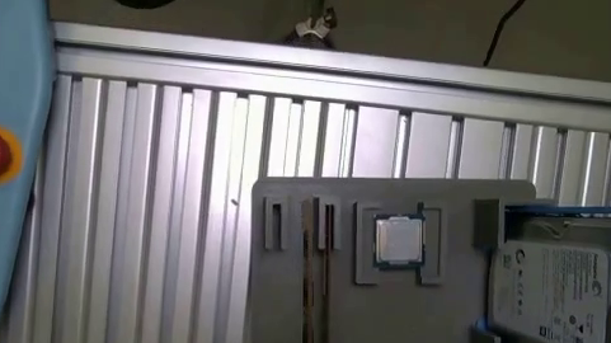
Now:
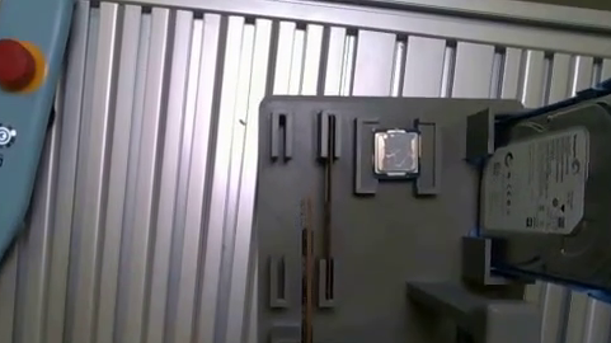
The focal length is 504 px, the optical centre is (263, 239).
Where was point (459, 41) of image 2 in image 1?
[466, 117]
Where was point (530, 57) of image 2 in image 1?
[542, 133]
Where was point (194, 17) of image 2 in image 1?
[183, 91]
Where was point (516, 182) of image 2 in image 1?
[528, 283]
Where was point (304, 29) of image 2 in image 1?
[300, 104]
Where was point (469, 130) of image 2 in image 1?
[477, 216]
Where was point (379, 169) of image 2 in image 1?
[380, 258]
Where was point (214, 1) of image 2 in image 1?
[204, 76]
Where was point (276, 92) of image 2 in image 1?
[270, 172]
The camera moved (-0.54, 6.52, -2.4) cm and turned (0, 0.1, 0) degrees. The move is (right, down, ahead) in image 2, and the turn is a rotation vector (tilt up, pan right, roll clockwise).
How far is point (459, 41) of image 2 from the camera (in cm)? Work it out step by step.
Match in image 1: (466, 117)
Lens distortion: small
With the camera's turn undone = (466, 117) rotated by (0, -0.1, 0) degrees = (465, 117)
Parallax in y = 117 - 41 = 76 px
Pixels from centre = 117 - 239 = -122 px
Depth = (focal length * move down - pixels from centre * move ahead) / parallax = (504 * 6.52 - (-122) * (-2.4)) / 76 = (3286.08 - 292.8) / 76 = 2993.28 / 76 = 39.4 cm
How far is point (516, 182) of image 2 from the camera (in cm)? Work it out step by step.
Match in image 1: (528, 283)
Lens distortion: small
With the camera's turn undone = (528, 283) rotated by (0, -0.1, 0) degrees = (527, 283)
Parallax in y = 283 - 182 = 101 px
Pixels from centre = 283 - 239 = 44 px
Depth = (focal length * move down - pixels from centre * move ahead) / parallax = (504 * 6.52 - 44 * (-2.4)) / 101 = (3286.08 - (-105.6)) / 101 = 3391.68 / 101 = 33.6 cm
